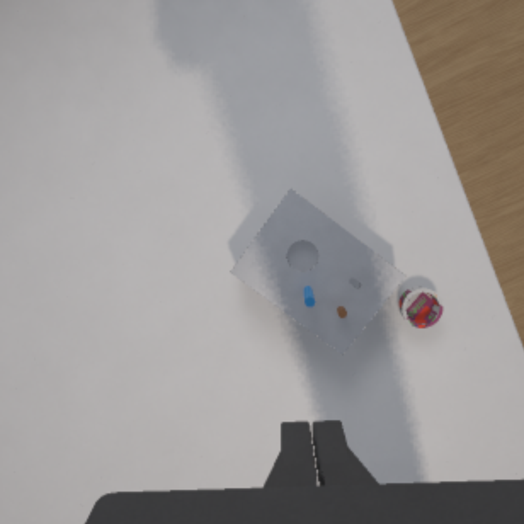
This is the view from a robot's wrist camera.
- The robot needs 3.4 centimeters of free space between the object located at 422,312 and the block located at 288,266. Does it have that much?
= no
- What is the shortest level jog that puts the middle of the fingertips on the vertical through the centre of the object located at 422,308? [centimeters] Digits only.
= 12.0
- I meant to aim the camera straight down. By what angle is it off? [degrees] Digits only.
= 7
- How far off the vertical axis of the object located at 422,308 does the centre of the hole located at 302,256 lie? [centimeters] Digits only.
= 12.9
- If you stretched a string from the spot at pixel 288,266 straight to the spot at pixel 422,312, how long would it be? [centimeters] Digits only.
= 15.2
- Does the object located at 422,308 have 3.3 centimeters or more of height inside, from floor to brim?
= no
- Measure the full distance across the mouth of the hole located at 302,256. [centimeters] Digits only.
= 2.9
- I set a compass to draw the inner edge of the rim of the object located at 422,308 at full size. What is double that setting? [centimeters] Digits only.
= 3.2
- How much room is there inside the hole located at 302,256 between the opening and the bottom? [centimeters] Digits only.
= 0.8
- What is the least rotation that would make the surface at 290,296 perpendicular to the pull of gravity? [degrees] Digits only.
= 0
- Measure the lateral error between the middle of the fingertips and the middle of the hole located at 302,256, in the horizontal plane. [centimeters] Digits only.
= 3.5
